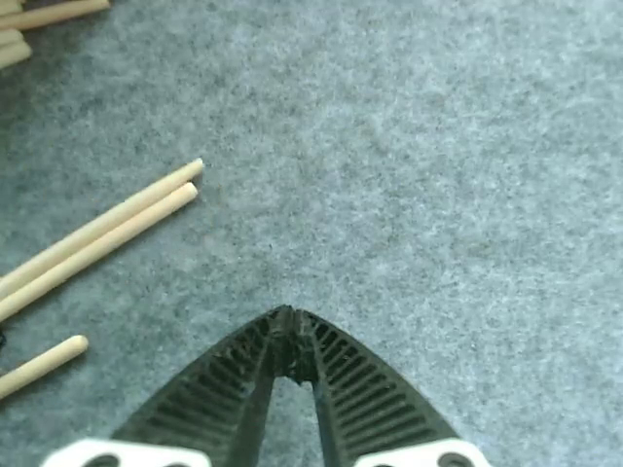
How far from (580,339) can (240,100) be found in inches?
5.26

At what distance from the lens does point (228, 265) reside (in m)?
0.141

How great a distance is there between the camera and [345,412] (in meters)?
0.082

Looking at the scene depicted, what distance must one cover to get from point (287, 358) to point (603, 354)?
0.326ft

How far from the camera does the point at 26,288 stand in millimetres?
134

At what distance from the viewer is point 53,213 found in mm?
144

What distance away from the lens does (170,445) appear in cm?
7.3

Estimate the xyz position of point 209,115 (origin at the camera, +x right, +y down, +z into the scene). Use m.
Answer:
(-0.038, -0.040, 0.149)

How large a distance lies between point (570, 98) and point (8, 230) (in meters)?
0.192

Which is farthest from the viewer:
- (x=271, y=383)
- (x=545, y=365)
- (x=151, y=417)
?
(x=545, y=365)

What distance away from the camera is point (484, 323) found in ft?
0.449

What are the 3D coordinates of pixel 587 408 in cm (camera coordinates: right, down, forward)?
(8.0, 5.3, 13.3)

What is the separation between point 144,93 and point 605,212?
0.158m

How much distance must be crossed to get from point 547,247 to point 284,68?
105 mm

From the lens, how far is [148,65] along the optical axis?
153mm

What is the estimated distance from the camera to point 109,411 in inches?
5.26

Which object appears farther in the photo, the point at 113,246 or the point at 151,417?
the point at 113,246

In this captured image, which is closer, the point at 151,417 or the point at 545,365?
the point at 151,417

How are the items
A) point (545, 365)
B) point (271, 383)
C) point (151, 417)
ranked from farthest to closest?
1. point (545, 365)
2. point (271, 383)
3. point (151, 417)

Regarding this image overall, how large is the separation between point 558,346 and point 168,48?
0.162m

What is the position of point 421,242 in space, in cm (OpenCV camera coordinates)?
(3.2, 0.3, 14.1)

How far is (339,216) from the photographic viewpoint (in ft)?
0.470

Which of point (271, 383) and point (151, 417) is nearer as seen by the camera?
point (151, 417)
